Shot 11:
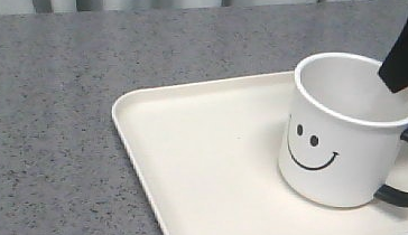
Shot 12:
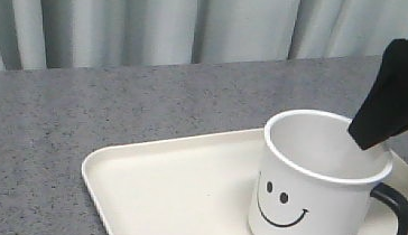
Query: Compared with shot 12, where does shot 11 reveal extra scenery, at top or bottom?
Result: Bottom
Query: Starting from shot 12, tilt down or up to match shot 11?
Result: Down
